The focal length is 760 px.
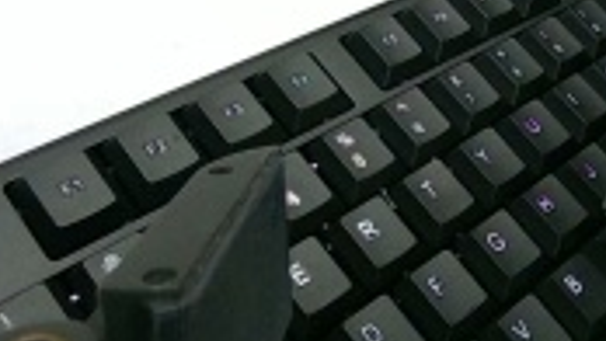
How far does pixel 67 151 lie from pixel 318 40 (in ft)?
0.219

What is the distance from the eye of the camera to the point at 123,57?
0.207 metres

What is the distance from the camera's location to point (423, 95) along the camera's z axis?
0.188m

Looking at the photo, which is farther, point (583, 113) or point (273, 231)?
point (583, 113)

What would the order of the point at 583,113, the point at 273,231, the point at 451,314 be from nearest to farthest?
the point at 273,231
the point at 451,314
the point at 583,113

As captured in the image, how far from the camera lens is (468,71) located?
0.642ft

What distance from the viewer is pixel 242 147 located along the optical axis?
0.173 m

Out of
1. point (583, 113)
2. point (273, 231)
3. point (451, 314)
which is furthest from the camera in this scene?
point (583, 113)

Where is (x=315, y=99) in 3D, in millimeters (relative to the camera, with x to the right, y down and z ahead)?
(3, -17, 180)

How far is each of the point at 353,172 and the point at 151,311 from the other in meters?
0.106

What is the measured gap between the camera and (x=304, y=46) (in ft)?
0.636

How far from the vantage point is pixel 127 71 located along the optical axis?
205 millimetres

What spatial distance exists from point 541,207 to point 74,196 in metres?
0.103

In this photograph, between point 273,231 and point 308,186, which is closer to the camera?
point 273,231

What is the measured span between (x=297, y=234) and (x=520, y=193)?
0.059 metres

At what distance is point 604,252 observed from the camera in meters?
0.174

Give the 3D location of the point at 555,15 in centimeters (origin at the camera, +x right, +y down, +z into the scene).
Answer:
(7.6, -4.7, 21.8)

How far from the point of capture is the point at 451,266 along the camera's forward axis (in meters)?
0.165

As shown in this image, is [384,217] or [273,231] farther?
[384,217]

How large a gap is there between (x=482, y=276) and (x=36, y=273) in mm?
91

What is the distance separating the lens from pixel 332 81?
0.186 m

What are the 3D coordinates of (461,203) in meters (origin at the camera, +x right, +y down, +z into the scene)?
(0.037, 0.008, 0.173)

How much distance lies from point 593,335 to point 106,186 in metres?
0.111
